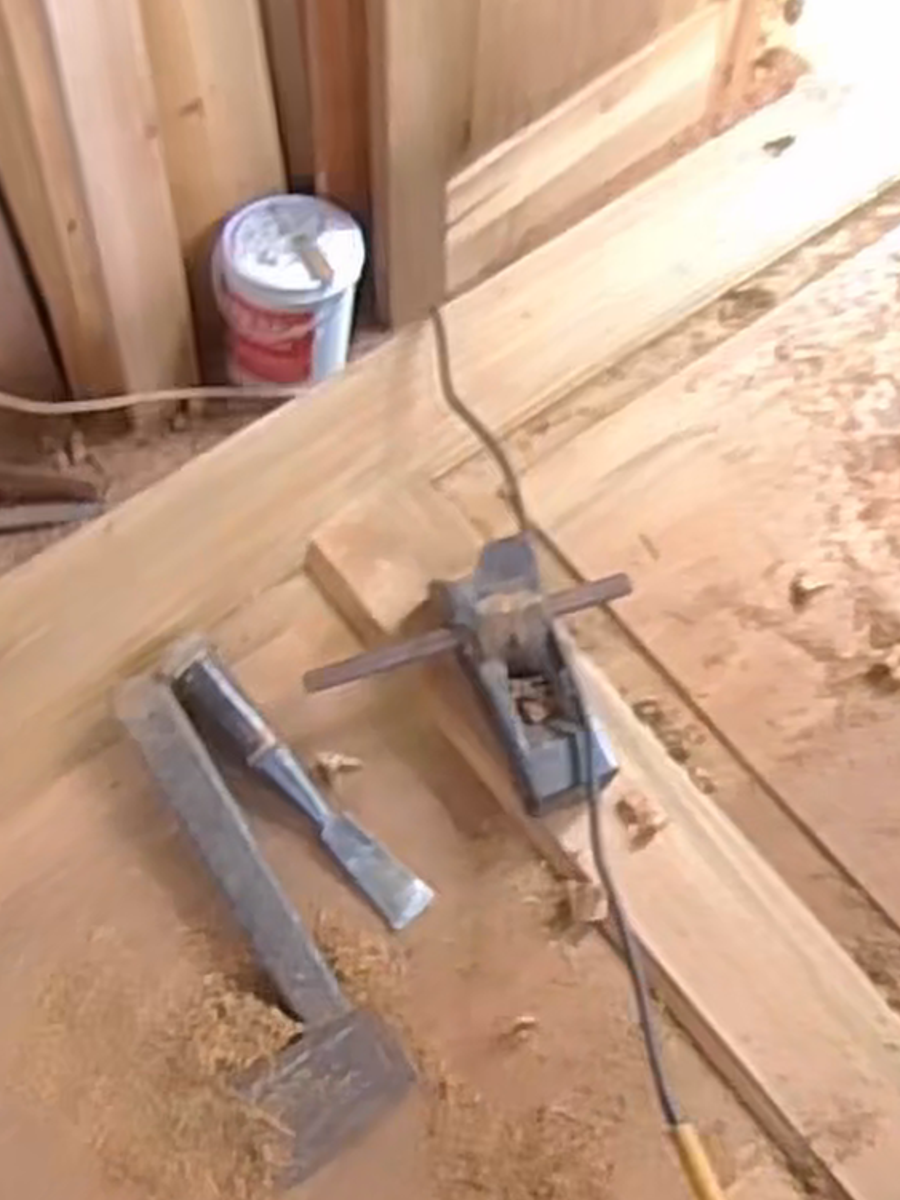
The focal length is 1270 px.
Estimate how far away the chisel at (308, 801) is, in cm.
85.6
